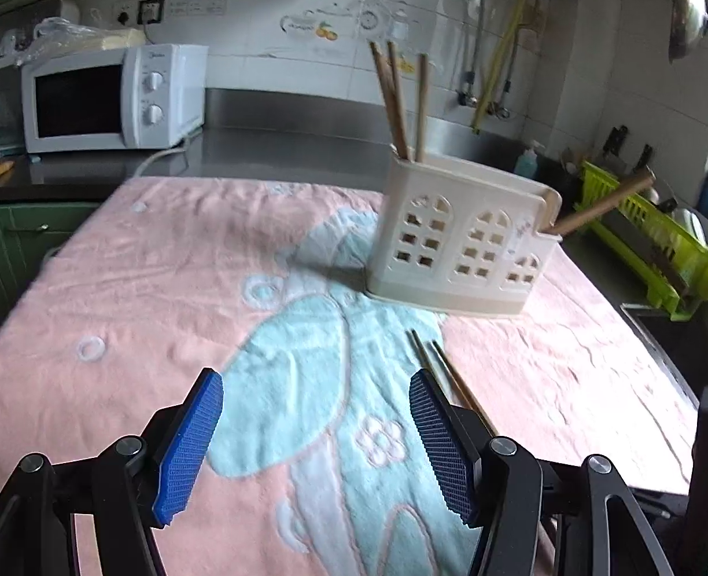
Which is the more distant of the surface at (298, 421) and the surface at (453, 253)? The surface at (453, 253)
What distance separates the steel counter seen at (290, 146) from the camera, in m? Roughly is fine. 0.84 m
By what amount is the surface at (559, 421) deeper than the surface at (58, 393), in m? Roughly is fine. 0.09 m
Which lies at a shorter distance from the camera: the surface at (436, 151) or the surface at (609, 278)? The surface at (609, 278)
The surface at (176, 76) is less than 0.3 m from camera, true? No
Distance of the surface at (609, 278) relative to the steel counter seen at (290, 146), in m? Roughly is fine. 0.81 m
